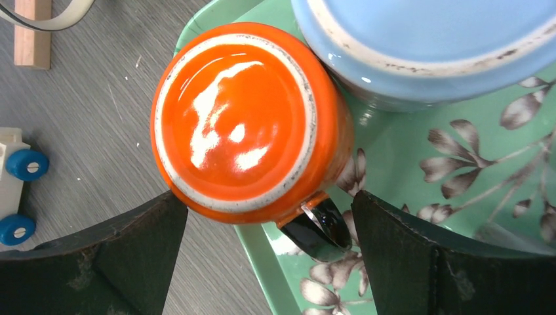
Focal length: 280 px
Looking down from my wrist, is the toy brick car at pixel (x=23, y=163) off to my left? yes
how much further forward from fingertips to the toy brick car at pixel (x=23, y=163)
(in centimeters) 7.3
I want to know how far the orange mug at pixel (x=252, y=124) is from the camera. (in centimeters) 10.7
